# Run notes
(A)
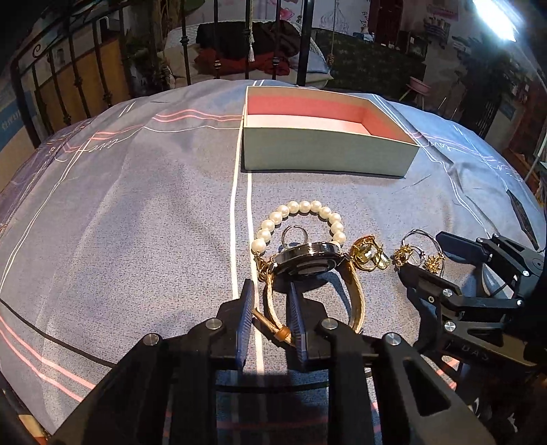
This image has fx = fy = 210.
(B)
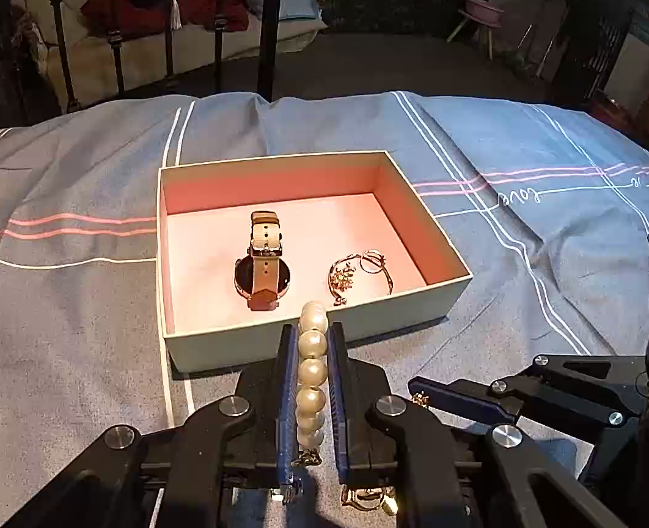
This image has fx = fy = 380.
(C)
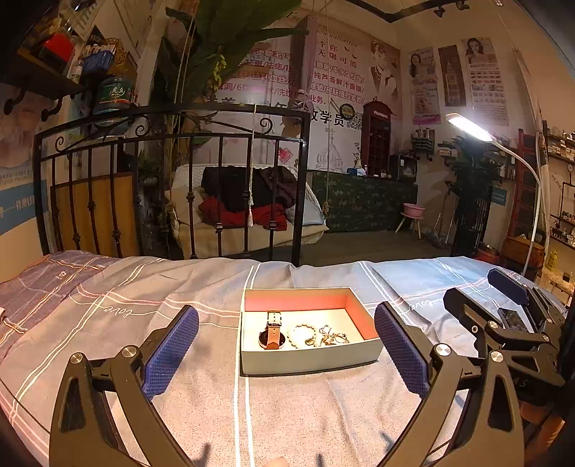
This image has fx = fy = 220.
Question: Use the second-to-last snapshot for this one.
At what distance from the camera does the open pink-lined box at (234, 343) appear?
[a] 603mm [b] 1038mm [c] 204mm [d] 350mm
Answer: [c]

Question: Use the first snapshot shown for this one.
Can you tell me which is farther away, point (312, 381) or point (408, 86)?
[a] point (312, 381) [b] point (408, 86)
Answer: [b]

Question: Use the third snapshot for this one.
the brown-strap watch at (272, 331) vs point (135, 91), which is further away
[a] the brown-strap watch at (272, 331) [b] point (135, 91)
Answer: [b]

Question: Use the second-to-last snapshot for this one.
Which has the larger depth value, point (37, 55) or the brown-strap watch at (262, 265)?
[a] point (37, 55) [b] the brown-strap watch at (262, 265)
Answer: [a]

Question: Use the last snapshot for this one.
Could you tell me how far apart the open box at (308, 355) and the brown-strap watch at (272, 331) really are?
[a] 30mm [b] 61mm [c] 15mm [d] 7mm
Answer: [b]

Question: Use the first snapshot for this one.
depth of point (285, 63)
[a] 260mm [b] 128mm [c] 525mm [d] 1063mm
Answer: [d]

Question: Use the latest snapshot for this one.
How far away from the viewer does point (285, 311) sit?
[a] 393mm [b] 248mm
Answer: [a]

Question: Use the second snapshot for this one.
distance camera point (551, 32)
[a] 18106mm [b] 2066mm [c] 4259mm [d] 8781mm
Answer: [b]

